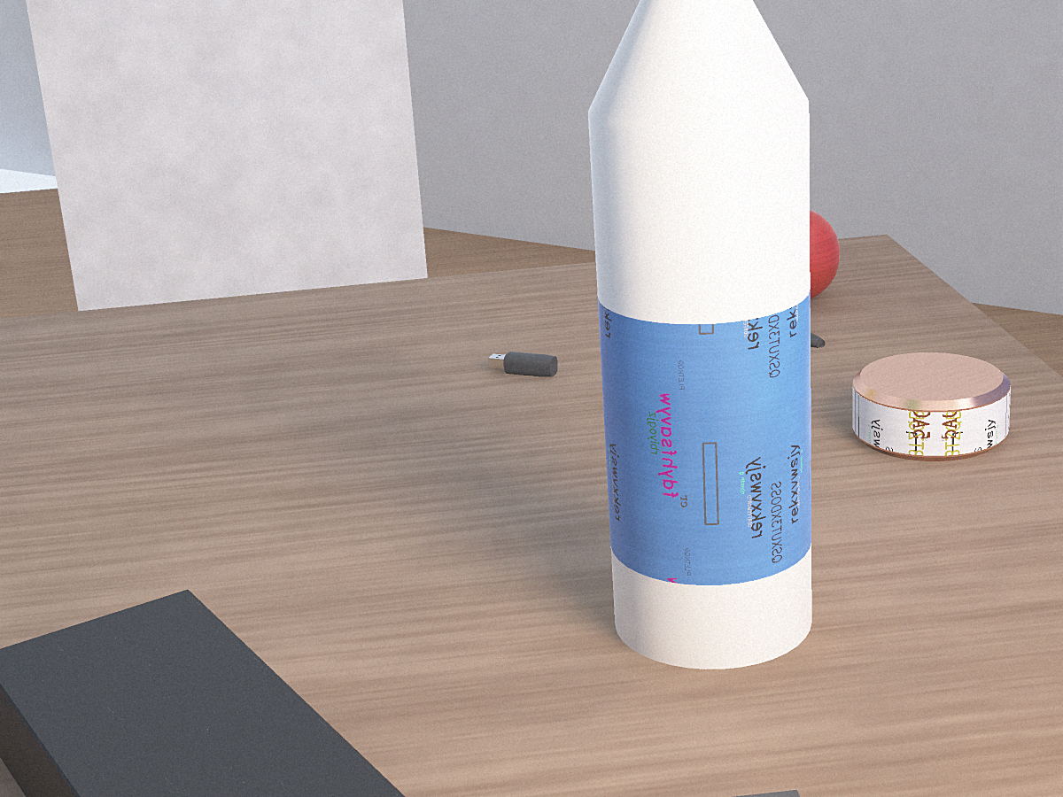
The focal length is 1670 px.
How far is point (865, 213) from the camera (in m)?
3.791
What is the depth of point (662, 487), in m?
0.687
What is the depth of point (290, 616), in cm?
78.0
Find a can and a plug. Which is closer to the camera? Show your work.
Can: pixel (931, 406), depth ≈ 88.6 cm
Plug: pixel (525, 364), depth ≈ 106.0 cm
Compare the depths: 88.6 < 106.0
Closer to the camera: can
